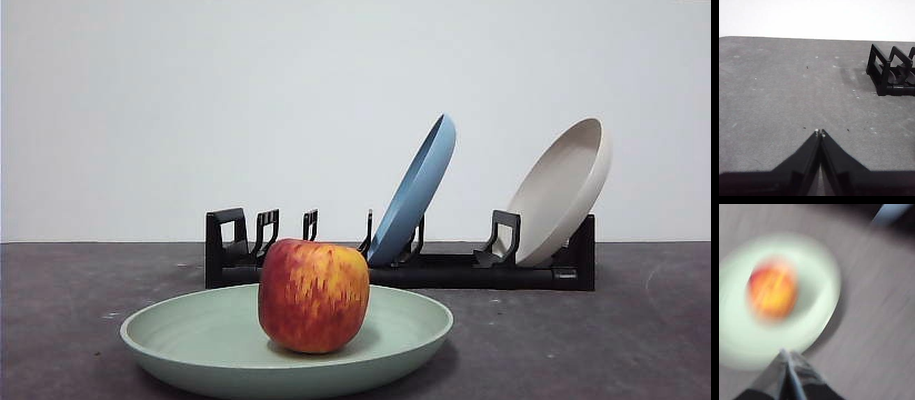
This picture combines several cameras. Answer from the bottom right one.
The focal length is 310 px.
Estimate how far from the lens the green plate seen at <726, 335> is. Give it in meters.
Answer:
I'd say 0.452m.
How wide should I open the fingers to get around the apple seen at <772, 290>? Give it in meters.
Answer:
0.066m
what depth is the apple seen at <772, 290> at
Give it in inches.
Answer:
Approximately 15.8in.
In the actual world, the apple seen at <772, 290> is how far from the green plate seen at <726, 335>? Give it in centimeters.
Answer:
10.7cm
